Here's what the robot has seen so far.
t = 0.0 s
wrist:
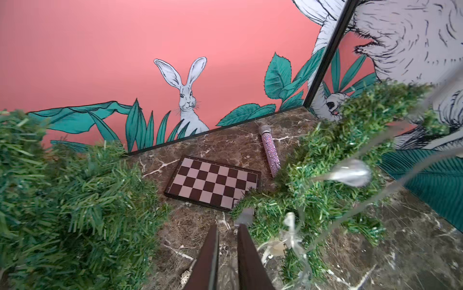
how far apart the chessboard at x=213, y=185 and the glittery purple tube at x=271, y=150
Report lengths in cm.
roughly 25.1 cm
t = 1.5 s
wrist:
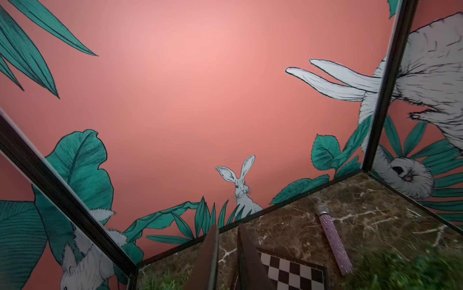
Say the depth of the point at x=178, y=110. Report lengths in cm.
roughly 50.3 cm
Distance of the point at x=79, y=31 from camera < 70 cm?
yes
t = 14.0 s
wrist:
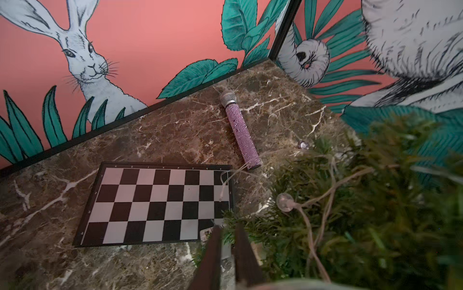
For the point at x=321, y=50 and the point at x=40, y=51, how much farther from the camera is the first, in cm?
roughly 33.5 cm
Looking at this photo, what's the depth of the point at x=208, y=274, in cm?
roughly 6.1 cm
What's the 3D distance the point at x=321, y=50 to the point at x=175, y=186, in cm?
roughly 67.0 cm
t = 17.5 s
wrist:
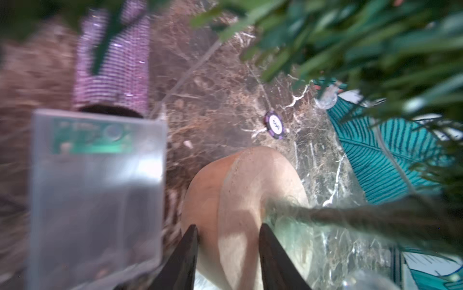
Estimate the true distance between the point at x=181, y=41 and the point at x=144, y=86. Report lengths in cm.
roughly 9.4 cm
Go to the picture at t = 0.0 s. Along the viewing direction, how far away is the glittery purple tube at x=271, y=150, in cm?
roughly 60.8 cm
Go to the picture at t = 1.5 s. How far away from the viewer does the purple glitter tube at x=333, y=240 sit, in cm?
roughly 56.5 cm
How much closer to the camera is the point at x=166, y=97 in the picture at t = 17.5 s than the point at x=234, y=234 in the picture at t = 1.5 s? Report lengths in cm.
53.0 cm
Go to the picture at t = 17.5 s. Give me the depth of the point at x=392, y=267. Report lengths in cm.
roughly 35.2 cm
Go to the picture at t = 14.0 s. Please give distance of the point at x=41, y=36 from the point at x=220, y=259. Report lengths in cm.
roughly 40.8 cm
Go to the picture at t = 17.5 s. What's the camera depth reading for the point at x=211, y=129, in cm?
roughly 16.2 cm
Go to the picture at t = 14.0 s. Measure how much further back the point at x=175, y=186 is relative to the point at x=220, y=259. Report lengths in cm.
roughly 26.6 cm
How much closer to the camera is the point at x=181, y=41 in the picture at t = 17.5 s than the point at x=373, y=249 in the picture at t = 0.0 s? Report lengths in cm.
26.2 cm
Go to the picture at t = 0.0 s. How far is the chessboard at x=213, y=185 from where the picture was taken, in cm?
roughly 50.3 cm
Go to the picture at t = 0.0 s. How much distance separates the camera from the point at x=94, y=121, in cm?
roughly 50.5 cm
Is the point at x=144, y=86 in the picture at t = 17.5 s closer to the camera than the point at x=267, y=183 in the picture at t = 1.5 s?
yes
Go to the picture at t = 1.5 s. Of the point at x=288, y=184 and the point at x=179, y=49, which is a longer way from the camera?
the point at x=288, y=184
